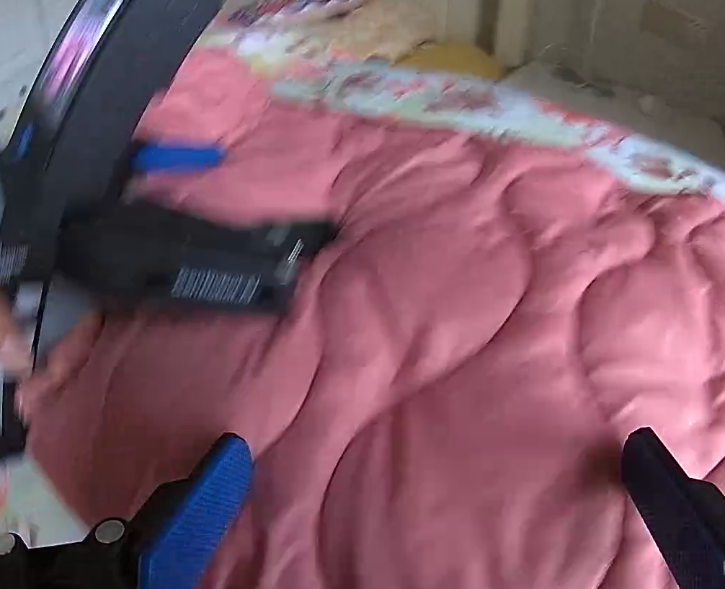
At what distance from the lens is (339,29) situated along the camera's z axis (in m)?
0.828

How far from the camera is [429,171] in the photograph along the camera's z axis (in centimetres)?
21.2

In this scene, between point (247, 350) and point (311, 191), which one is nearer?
point (247, 350)

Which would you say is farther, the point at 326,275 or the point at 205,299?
the point at 326,275

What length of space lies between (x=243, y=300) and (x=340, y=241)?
57 millimetres

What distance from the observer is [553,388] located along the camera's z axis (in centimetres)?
11.7

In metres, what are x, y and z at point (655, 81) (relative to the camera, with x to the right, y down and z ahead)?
(0.639, -0.504, 0.765)

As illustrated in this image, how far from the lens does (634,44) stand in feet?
2.444

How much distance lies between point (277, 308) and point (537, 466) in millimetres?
94

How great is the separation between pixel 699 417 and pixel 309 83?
45.4cm

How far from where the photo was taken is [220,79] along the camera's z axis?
0.282 meters

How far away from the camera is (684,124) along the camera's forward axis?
2.268 feet

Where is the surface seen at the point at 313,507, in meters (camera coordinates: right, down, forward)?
(-0.015, 0.058, 0.113)

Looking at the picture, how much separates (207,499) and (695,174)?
42.0cm

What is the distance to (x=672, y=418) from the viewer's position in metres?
0.109

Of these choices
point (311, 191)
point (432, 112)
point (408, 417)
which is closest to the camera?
point (408, 417)

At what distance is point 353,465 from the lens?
11.7 cm

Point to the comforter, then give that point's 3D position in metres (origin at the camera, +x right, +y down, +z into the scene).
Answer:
(544, 341), at (0.055, 0.014, 0.127)
